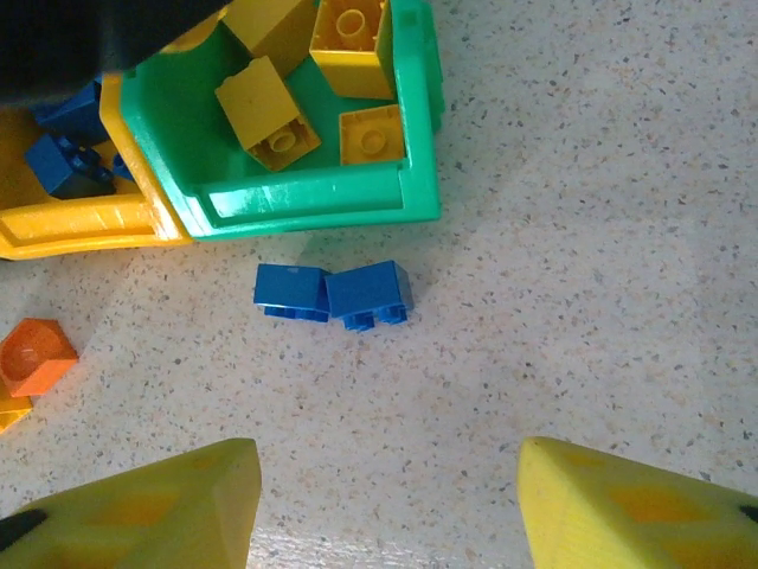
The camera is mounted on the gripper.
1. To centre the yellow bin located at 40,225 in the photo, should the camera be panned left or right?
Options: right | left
left
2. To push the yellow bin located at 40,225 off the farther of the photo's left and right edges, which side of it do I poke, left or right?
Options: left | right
left
